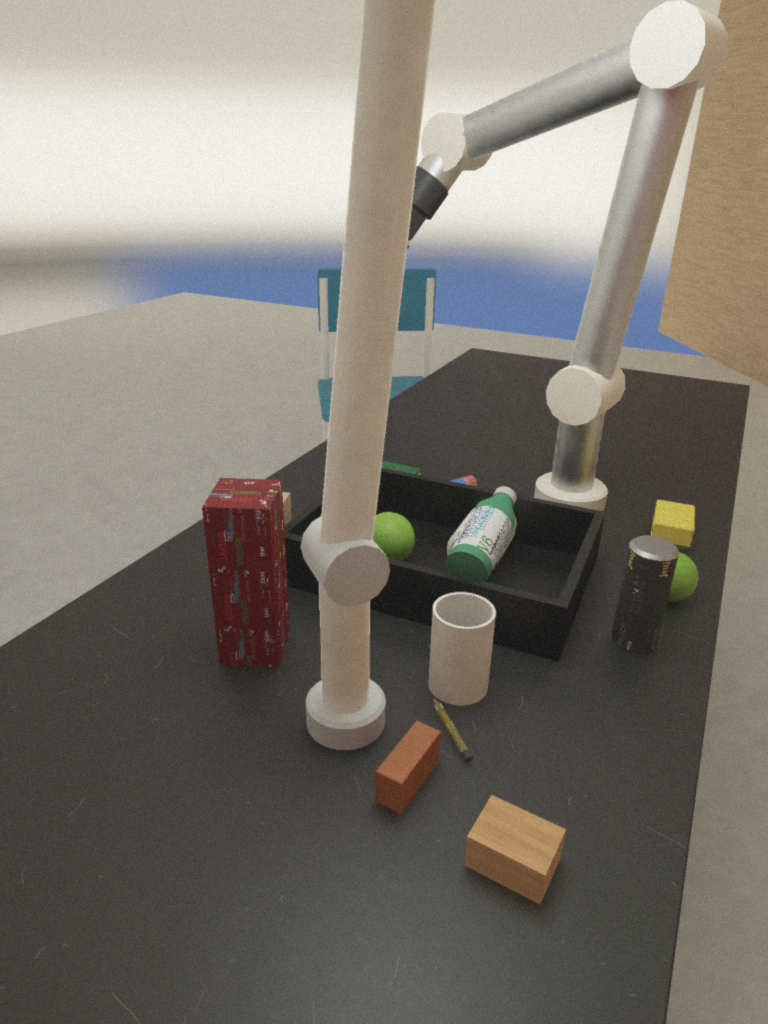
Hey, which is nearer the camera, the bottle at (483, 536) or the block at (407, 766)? The block is nearer the lens.
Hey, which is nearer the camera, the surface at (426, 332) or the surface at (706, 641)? The surface at (706, 641) is nearer the lens.
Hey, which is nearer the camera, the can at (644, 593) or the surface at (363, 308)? The surface at (363, 308) is nearer the lens.
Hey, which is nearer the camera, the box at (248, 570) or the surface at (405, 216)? The surface at (405, 216) is nearer the lens.
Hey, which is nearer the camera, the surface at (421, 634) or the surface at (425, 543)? The surface at (421, 634) is nearer the lens.
